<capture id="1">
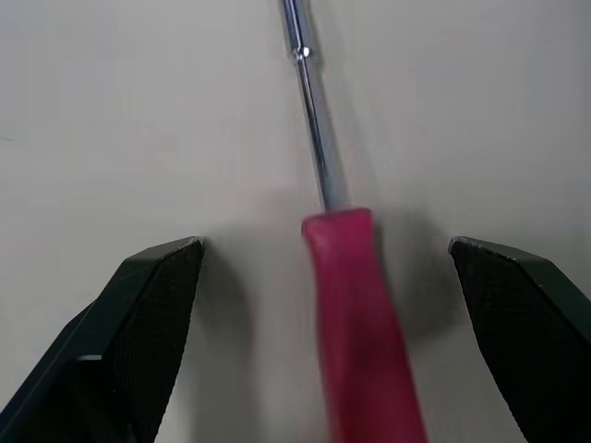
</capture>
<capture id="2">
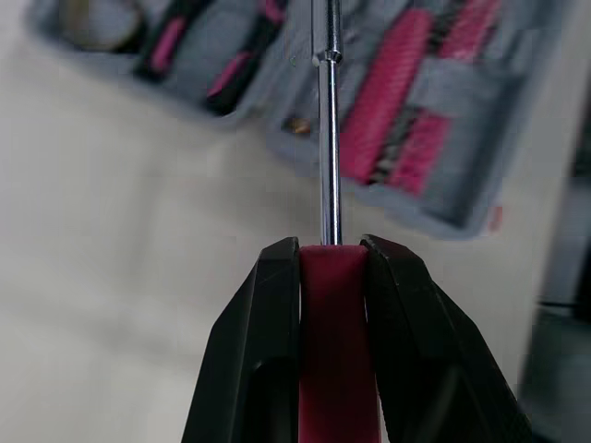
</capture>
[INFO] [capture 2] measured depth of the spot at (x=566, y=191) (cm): 19.6
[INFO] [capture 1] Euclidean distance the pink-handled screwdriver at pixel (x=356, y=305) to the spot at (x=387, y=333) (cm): 1.0
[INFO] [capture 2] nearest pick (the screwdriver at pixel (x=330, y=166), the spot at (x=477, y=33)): screwdriver at pixel (x=330, y=166)
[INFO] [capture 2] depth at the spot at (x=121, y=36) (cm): 18.5
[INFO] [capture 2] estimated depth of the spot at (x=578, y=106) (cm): 20.3
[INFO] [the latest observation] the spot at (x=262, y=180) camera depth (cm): 18.7
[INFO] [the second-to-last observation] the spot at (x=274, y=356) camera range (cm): 9.7
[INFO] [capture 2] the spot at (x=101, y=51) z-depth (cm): 18.1
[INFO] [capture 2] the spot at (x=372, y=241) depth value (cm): 8.9
